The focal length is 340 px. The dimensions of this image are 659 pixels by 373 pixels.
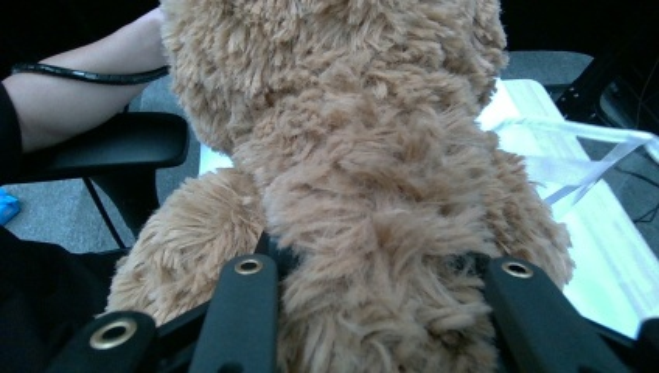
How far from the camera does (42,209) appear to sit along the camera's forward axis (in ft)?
3.744

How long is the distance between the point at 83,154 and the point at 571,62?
2049mm

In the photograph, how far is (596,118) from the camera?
146.1 cm

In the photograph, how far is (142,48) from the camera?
0.396 meters

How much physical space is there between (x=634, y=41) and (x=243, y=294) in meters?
1.716

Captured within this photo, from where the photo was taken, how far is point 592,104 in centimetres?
144.7

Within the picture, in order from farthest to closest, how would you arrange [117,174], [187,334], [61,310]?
1. [117,174]
2. [61,310]
3. [187,334]

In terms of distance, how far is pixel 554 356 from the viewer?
0.050 meters

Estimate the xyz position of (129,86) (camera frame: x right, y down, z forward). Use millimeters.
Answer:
(-246, -124, 414)

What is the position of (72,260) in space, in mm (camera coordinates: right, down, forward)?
(-313, 90, 409)

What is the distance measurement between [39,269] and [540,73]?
1.941 meters

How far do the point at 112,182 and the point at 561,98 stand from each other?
1724 millimetres

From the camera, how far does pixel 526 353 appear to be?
0.175 feet

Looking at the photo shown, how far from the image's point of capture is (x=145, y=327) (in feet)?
0.183

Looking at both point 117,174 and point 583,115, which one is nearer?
point 117,174

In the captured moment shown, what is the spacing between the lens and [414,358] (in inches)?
2.56

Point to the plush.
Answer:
(366, 195)

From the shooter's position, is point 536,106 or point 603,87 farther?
point 603,87
